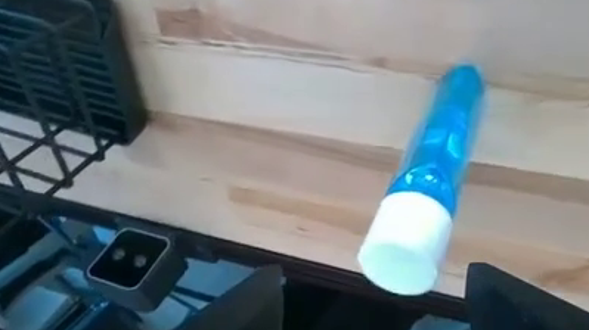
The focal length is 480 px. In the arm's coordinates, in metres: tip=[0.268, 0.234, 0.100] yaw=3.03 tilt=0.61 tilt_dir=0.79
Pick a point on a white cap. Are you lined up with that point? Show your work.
White cap: at (406, 242)
Going straight down, the gripper lands at: (394, 253)
Gap right in the picture ≈ 0.001 m
Gap up in the picture ≈ 0.005 m
Picture right, in the arm's axes = (cos(yaw), sin(yaw)) = (cos(3.03), sin(3.03)) = (-0.994, 0.111)
Picture up, in the arm's axes = (-sin(yaw), cos(yaw)) = (-0.111, -0.994)
Move = gap right × picture right + gap up × picture up = 0.001 × (-0.994, 0.111) + 0.005 × (-0.111, -0.994) = (-0.002, -0.005) m
Goal = tip + move = (0.268, 0.234) + (-0.002, -0.005) = (0.266, 0.229) m
Distance to move = √((-0.002)² + (-0.005)²) = 0.005 m
Lined up (within 0.02 m)? 0.005 < 0.02, so yes
